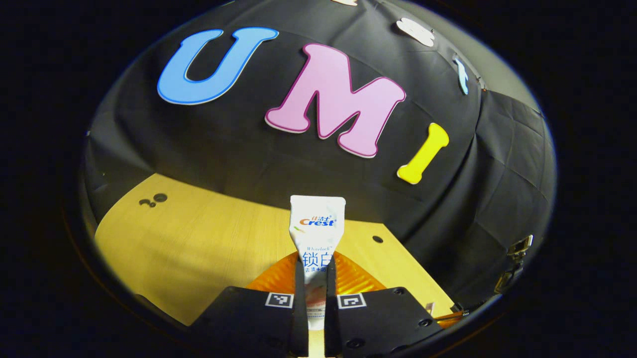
Camera-to-spot at pixel (263, 211) range?
a) 44 in
b) 21 in
c) 10 in
Answer: b) 21 in
Camera-to-wooden tabletop at (199, 248) range?
a) 11 in
b) 3 in
c) 5 in
d) 1 in
Answer: a) 11 in
Camera-to-toothpaste tube at (317, 226) range in inches? A rough figure will do.
Answer: 5 in
Camera-to-spot at pixel (410, 122) range?
a) 18 in
b) 9 in
Answer: a) 18 in
Camera-to-spot at pixel (371, 172) range?
a) 21 in
b) 40 in
Answer: a) 21 in
